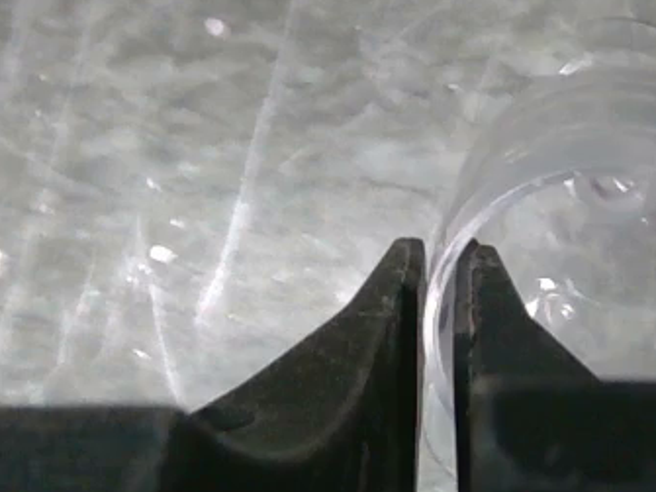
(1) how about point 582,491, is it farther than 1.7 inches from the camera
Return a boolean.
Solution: False
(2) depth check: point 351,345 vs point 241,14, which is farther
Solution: Point 241,14
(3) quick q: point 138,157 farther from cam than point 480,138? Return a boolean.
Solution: True
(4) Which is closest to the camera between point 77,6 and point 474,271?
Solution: Point 474,271
